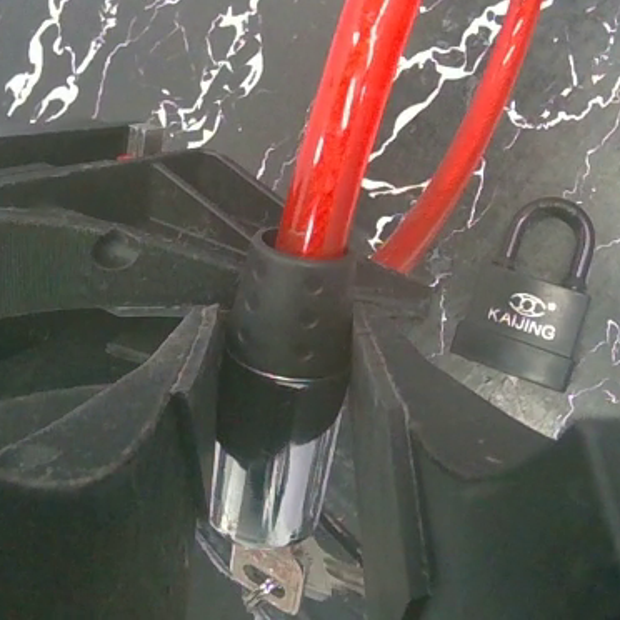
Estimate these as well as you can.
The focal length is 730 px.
Input: Is the breadth of the black padlock smaller than 2 centimeters?
Output: no
Input: Please tell me how long the black padlock is. Report lengths in centimeters.
Output: 8.8 centimeters
Input: What distance separates the black padlock from the camera? Report lengths in centimeters.
Output: 34.0 centimeters
